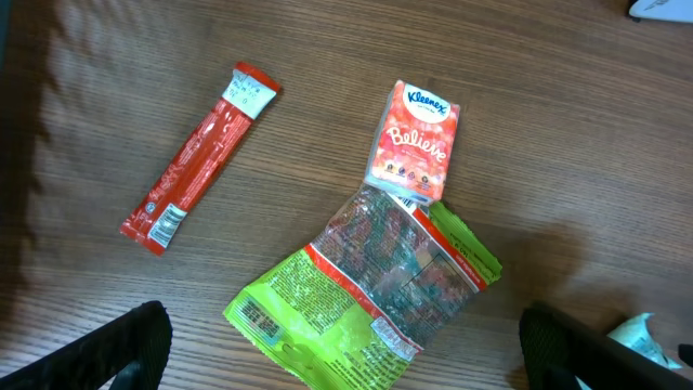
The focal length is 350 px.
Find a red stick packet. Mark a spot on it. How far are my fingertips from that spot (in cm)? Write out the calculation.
Where the fingertips would meet: pixel (344, 320), depth ≈ 9.5 cm
Red stick packet: pixel (149, 225), depth ≈ 25.1 cm
Forward = object depth − fingertip depth = 25.1 − 9.5 = 15.6 cm
Right of the fingertips ≈ -14.1 cm
Down from the fingertips ≈ -1.2 cm
Distance = √(forward² + right² + down²) = √(15.6² + (-14.1)² + (-1.2)²) = 21.1 cm
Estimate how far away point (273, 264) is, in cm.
27.2
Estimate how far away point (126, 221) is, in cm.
25.2
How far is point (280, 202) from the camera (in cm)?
26.8
